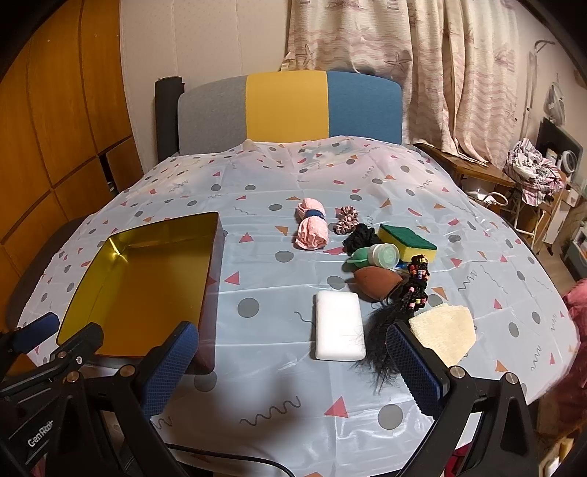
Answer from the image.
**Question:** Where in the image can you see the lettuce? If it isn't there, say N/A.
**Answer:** N/A

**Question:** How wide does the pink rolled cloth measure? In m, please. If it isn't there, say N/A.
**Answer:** Approx. 0.050 m

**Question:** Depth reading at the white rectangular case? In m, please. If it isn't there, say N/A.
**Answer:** Approx. 0.251 m

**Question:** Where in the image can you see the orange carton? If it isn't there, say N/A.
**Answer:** N/A

